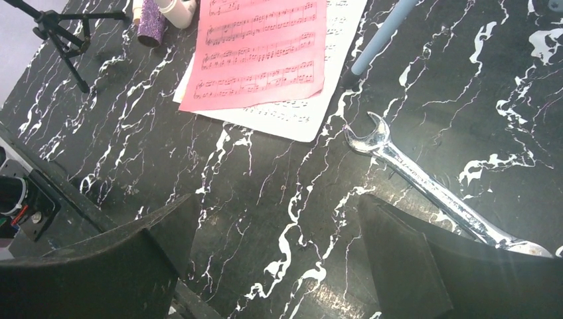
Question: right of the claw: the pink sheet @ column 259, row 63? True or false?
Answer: false

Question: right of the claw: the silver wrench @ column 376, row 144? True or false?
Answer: true

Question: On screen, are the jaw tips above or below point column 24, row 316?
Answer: above

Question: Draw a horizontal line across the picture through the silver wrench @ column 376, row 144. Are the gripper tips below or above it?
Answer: below

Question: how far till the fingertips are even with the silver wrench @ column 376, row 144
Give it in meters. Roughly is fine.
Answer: 0.13 m

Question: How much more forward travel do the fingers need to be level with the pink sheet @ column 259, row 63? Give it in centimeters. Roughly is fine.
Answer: 28 cm

